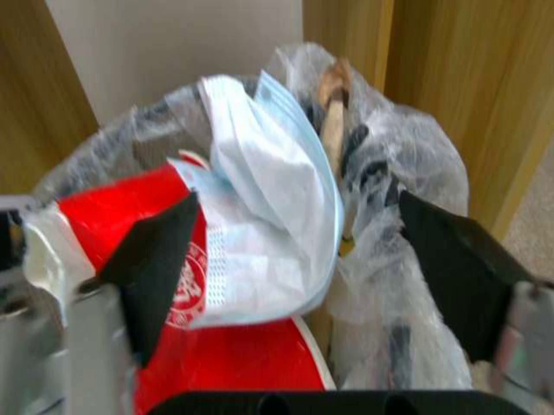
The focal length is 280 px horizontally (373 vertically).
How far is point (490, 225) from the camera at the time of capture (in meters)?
0.370
